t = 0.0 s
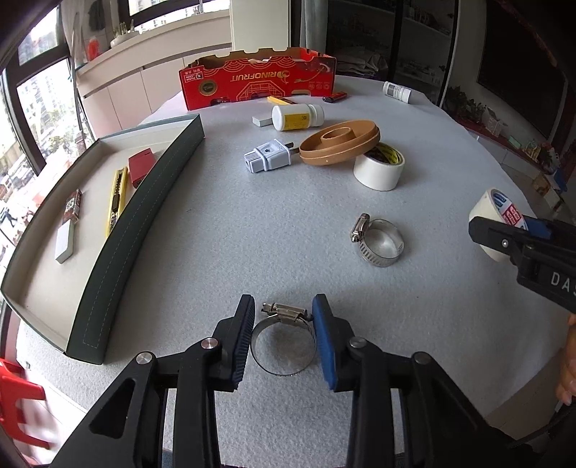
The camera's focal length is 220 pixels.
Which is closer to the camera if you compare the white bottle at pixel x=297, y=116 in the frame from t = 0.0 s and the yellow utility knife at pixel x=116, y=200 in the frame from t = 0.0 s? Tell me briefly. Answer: Going with the yellow utility knife.
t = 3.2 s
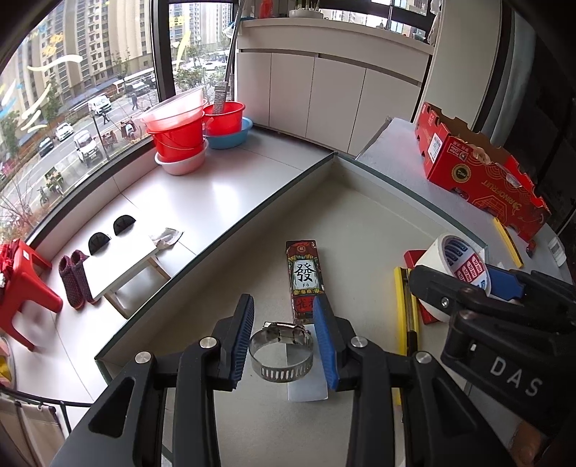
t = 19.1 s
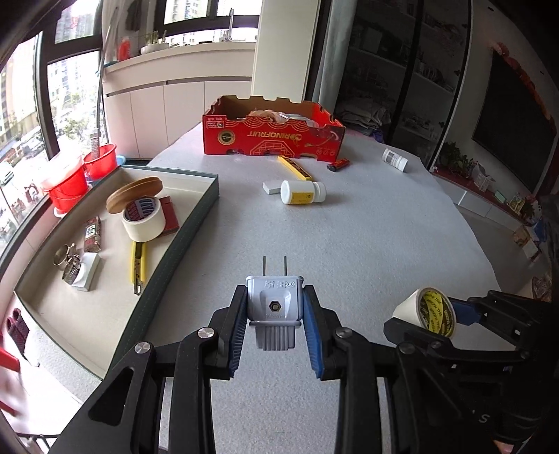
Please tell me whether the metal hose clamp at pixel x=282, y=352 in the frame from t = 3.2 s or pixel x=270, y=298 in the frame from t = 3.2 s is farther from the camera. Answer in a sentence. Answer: Pixel x=270, y=298 in the frame from t = 3.2 s is deeper.
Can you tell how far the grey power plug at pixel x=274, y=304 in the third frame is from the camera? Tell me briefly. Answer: 10.9 centimetres.
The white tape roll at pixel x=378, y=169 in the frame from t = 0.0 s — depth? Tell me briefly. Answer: 17.7 centimetres.
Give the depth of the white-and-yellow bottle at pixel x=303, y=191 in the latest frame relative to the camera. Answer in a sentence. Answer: It's 29.9 centimetres away.
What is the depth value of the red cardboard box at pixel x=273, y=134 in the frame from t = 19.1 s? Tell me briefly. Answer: Estimated at 39.3 centimetres.
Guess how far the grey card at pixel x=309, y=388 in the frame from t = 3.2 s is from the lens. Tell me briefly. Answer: 10.9 centimetres, roughly.
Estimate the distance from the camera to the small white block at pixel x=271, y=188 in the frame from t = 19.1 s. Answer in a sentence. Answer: The depth is 32.9 centimetres.
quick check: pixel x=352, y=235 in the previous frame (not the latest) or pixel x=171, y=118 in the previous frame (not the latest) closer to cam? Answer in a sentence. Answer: Pretty sure it's pixel x=352, y=235 in the previous frame (not the latest).
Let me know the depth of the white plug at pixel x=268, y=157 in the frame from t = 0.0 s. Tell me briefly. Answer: 19.9 centimetres or so.
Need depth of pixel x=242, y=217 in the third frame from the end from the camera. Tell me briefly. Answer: Approximately 17.5 centimetres.
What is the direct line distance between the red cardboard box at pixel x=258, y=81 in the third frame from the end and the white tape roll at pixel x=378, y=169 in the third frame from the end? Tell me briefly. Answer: Roughly 30.5 centimetres.
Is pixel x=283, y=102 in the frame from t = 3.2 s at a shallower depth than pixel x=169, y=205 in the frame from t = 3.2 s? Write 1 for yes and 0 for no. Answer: 0
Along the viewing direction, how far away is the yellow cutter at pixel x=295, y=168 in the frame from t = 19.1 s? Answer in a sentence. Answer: The depth is 38.9 centimetres.
